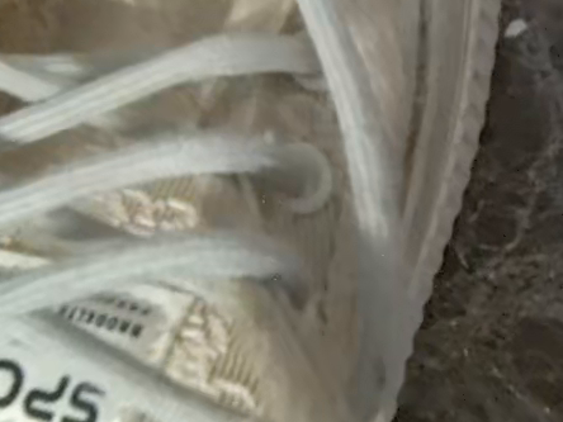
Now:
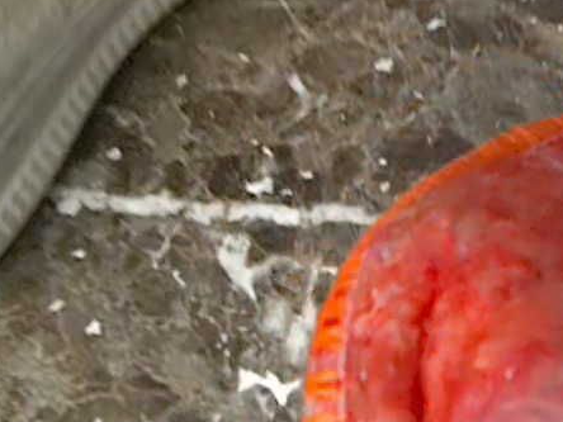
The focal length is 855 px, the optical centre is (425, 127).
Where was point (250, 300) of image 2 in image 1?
out of view
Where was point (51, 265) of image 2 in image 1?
out of view
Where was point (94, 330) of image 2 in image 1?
out of view
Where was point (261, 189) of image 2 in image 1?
out of view
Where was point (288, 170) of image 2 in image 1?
out of view
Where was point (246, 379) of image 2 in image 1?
out of view
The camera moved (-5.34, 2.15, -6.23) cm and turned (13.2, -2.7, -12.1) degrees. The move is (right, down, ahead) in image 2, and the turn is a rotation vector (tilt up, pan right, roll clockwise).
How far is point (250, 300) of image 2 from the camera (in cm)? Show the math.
Same point in image 1: out of view, so can't triangulate
Depth by eye ≈ 24.7 cm
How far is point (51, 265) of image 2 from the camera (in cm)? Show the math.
Same point in image 1: out of view, so can't triangulate
Depth by eye ≈ 26.9 cm
